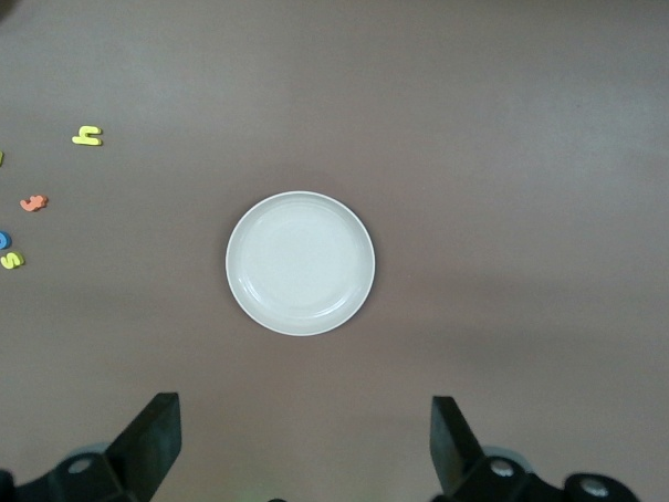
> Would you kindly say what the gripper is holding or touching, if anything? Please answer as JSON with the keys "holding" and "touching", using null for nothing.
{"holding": null, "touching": null}
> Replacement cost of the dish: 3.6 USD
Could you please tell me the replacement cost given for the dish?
The replacement cost given for the dish is 3.6 USD.
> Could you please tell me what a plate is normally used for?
A plate is normally used for serving or eating food.
> Find the depth of pixel (269, 195). Answer in millimetres. Tell me briefly.
578 mm or so.
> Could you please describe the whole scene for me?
A round white plate sits near the middle of a plain brownish-grey surface. A few small, colourful letter-shaped pieces are scattered along the left side. Two dark gripper fingers reach in from the bottom edge.
> If I'm looking through this camera, how far away is the beige plate at pixel (300, 262) (millimetres)? Tell me briefly.
592 mm from the camera.
